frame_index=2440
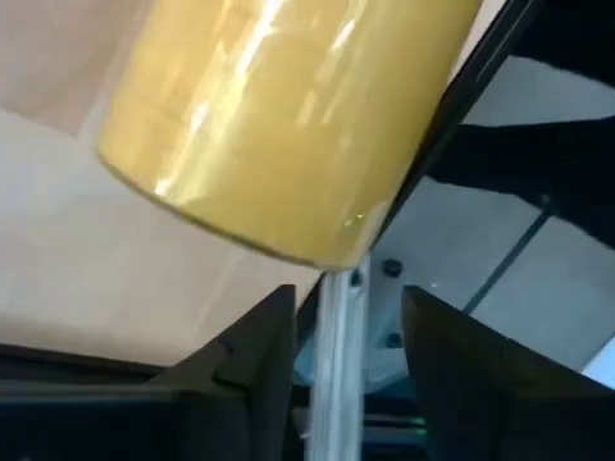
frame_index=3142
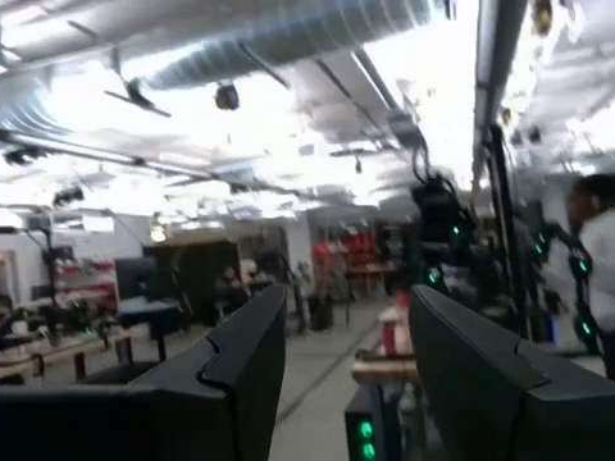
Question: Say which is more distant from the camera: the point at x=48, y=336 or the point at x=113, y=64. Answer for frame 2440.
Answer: The point at x=48, y=336

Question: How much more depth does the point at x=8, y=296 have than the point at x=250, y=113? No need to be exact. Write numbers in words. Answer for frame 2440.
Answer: Eleven centimetres

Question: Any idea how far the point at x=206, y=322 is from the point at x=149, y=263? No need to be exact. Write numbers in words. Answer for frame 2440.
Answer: Six centimetres

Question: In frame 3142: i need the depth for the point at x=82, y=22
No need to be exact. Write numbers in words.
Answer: Two hundred ninety-two centimetres

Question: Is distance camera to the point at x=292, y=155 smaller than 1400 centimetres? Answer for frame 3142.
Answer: Yes

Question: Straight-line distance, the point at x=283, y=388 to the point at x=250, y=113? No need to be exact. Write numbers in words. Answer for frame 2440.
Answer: Six centimetres

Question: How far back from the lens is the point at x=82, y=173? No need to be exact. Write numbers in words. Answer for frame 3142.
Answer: Five hundred thirty-seven centimetres

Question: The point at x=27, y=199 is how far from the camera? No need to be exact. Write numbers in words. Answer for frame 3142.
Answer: Five hundred fifteen centimetres

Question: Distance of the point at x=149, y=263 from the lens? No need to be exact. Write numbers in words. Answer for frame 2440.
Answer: Twenty-three centimetres

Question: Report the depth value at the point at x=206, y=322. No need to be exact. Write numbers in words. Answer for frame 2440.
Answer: Twenty-seven centimetres

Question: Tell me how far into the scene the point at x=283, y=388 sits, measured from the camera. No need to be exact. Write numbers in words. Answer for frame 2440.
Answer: Eight centimetres

